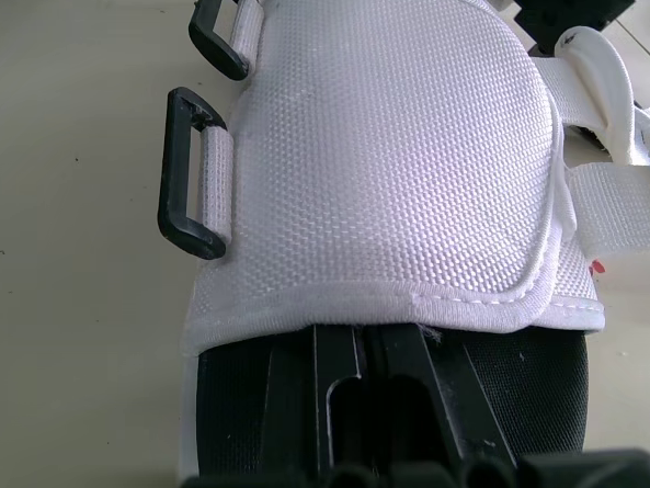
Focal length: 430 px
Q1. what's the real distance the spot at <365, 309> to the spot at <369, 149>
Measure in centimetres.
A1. 3.3 centimetres

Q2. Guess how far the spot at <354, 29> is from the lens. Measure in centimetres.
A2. 10.0 centimetres

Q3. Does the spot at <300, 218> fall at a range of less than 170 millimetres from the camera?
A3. yes

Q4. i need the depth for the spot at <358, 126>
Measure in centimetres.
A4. 8.7 centimetres

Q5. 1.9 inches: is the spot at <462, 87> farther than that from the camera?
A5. yes

